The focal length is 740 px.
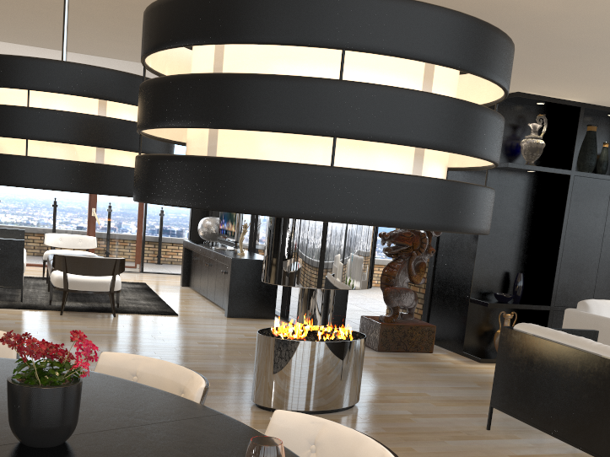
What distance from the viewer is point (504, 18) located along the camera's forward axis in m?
5.04

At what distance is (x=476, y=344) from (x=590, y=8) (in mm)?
4265

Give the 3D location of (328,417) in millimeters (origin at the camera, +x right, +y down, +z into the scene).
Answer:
(166, 1314, 5072)

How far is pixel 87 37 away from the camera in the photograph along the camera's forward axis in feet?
22.7

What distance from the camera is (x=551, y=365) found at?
4.61 metres

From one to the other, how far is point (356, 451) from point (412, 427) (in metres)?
3.13

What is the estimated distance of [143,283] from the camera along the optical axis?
11566 mm

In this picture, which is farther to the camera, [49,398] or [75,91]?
[49,398]

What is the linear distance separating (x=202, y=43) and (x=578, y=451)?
468 centimetres

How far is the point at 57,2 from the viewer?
226 inches

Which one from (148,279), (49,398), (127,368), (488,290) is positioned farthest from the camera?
(148,279)

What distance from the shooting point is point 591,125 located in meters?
8.12

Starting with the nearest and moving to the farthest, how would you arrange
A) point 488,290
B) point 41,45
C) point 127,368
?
point 127,368 → point 41,45 → point 488,290

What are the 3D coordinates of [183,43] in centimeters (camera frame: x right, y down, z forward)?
(-15, -22, 95)

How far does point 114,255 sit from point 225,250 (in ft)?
11.9

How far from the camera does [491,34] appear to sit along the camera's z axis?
0.98 m

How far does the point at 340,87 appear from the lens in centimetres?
89

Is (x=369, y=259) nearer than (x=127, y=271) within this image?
Yes

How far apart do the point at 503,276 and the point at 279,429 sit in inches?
248

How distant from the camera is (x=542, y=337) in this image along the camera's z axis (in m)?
4.76

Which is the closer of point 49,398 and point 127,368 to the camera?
point 49,398

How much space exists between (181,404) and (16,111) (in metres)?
1.14

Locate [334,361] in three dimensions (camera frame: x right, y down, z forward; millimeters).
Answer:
(207, 926, 5143)
